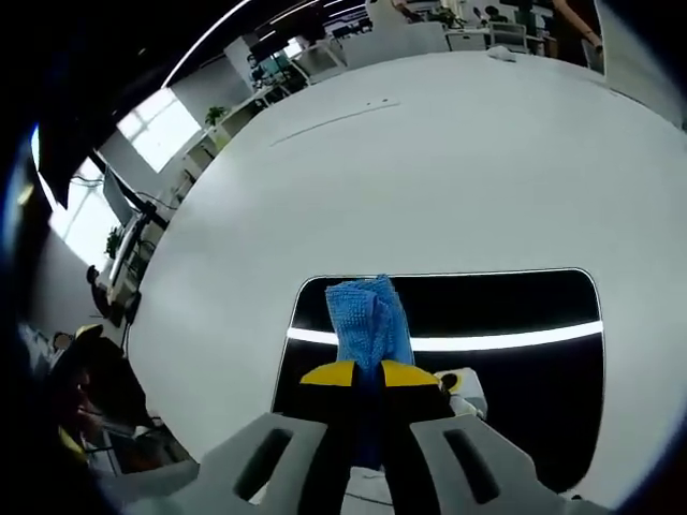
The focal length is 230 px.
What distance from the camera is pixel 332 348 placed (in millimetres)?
145

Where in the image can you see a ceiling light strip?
[515, 340]

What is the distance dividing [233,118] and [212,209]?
3.860m

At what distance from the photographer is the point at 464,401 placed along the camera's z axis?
3.72 inches

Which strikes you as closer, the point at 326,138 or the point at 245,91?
the point at 326,138

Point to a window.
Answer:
(161, 129)

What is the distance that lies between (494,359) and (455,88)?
439mm

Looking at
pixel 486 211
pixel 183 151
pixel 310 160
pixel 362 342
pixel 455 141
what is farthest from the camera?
pixel 183 151

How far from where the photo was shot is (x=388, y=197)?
0.202 metres

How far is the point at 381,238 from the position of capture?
18.1 centimetres

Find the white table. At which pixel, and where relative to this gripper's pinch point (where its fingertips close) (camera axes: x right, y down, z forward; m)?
(429, 161), offset (0.064, -0.159, 0.081)

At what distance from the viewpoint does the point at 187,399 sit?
6.66 inches

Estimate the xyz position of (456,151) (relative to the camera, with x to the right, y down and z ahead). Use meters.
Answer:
(0.106, -0.117, 0.204)

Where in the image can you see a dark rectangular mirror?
[515, 365]

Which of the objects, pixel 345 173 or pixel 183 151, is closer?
pixel 345 173

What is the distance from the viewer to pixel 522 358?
9.4 centimetres

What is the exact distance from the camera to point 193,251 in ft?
1.046

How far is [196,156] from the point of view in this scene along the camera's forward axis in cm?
348.2

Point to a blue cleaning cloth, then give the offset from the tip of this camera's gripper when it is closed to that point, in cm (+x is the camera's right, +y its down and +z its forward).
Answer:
(367, 320), offset (-0.6, -2.6, -1.9)

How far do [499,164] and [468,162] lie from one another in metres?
0.033

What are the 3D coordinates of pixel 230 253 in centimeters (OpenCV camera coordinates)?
(-16.2, -1.0, 25.7)

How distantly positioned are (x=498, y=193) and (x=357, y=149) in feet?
0.605
